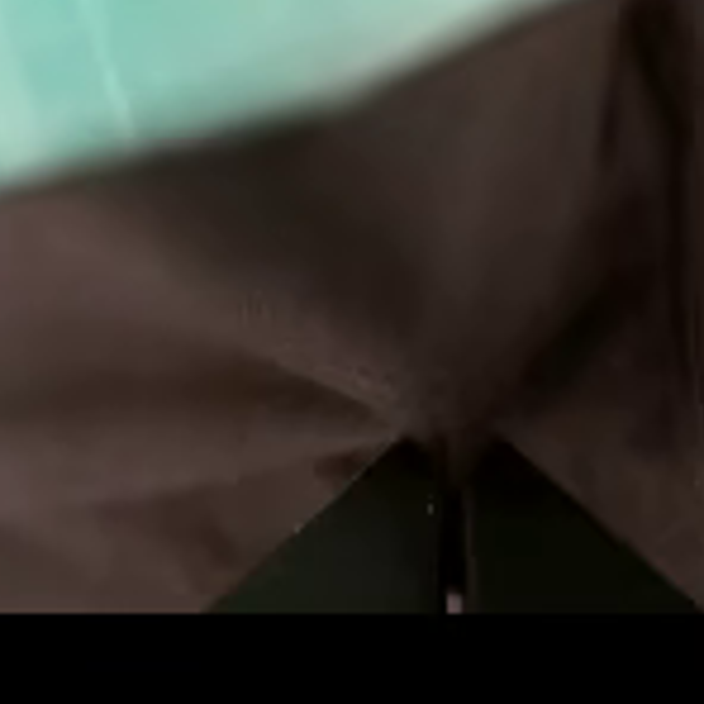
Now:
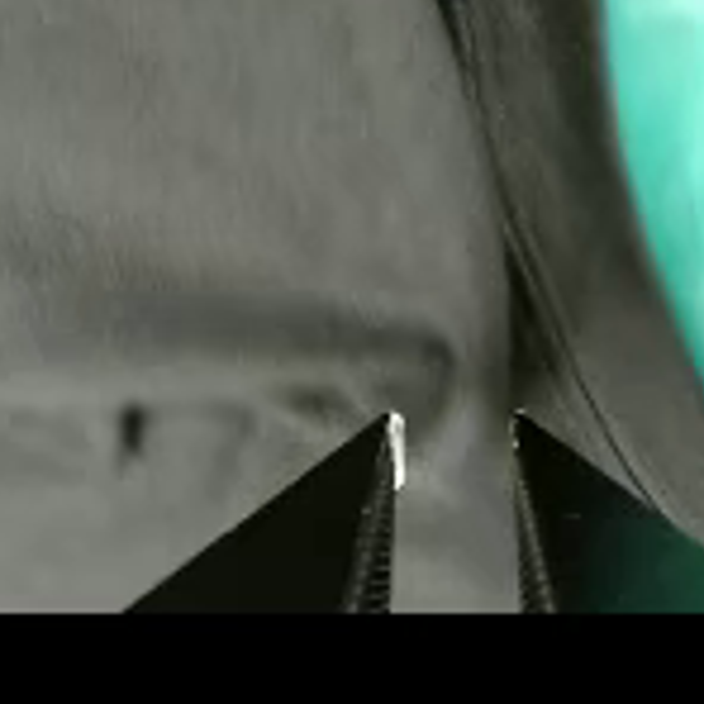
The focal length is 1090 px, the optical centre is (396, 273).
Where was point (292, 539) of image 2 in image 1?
on the gripper
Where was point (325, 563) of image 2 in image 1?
on the gripper
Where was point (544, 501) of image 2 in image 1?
on the gripper
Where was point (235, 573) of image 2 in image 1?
on the gripper
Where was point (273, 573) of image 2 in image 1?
on the gripper
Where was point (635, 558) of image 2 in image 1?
on the gripper
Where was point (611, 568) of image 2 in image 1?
on the gripper
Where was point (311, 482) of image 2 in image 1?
on the gripper
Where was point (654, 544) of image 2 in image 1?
on the gripper
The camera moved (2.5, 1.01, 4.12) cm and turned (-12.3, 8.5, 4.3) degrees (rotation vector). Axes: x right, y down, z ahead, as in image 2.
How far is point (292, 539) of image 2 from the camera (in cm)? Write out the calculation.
Match in image 1: it moves with the camera, so can't triangulate
Depth by eye ~ 12.0 cm
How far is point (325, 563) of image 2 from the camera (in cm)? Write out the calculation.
Match in image 1: it moves with the camera, so can't triangulate
Depth by eye ~ 11.7 cm
